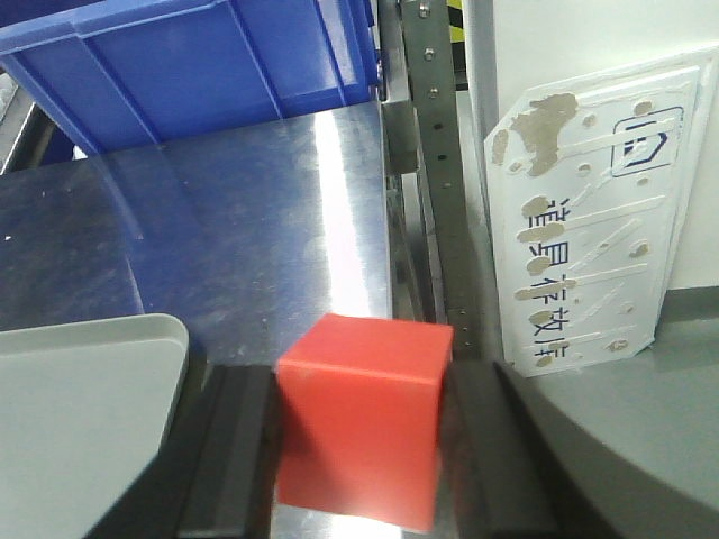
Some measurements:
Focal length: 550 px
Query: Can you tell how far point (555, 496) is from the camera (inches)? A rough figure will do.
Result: Looking through the camera, point (555, 496) is about 3 in away.
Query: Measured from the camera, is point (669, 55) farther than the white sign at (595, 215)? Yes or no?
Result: no
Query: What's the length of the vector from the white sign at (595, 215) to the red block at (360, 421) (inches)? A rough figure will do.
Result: Taking depth into account, the white sign at (595, 215) and the red block at (360, 421) are 32 in apart.
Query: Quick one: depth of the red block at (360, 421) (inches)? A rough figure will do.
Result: The z-distance from the camera to the red block at (360, 421) is 4 in.
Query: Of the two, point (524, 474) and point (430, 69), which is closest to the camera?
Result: In the depth comparison of point (524, 474) and point (430, 69), the closer one is point (524, 474).
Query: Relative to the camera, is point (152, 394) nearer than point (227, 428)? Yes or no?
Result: no
